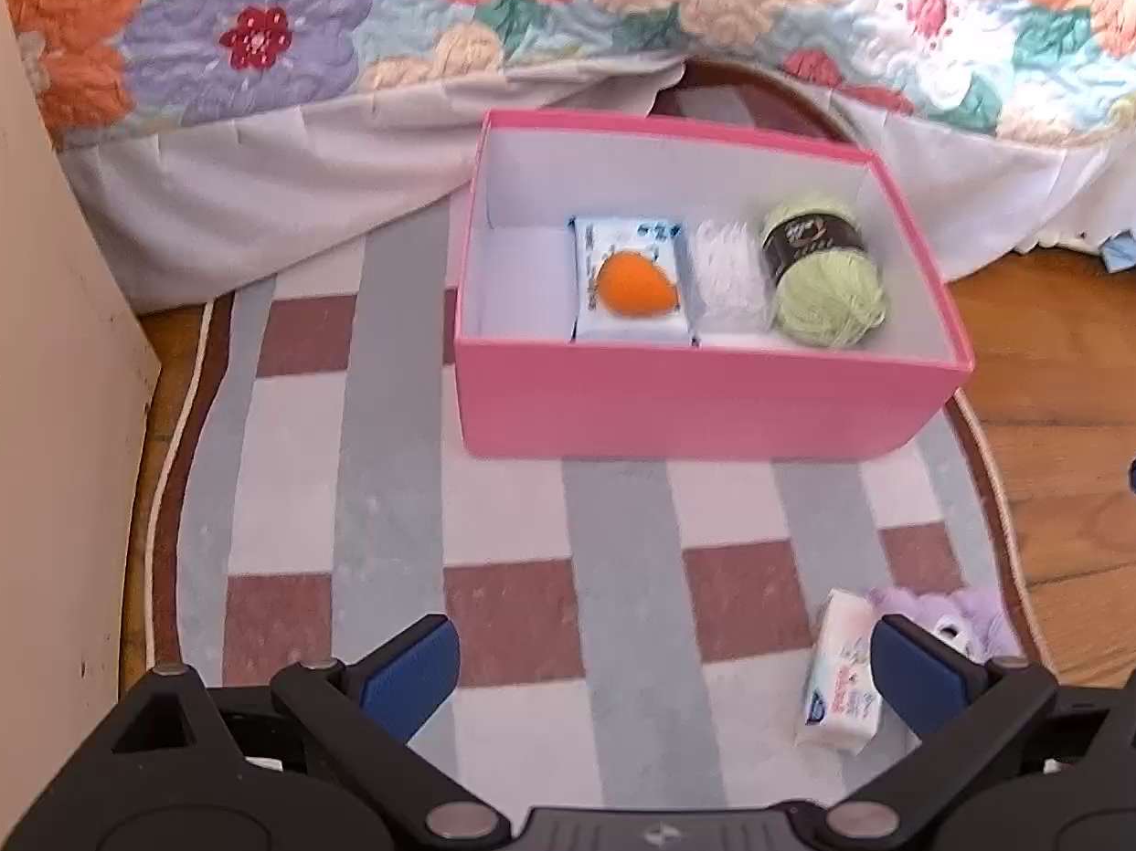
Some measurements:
Input: Which way should the gripper drift, right or left, to steer clear of the purple plush toy?
Output: Left
Input: Would a robot that believes the green yarn ball is further right than the orange egg-shaped sponge in this view be mistaken?
Output: No
Input: From the camera's view, the space between the orange egg-shaped sponge and the green yarn ball lies on which side of the orange egg-shaped sponge, right or left?
Output: Right
Input: If the robot turns its camera a little to the right, does the purple plush toy move toward the middle of the view?
Output: Yes
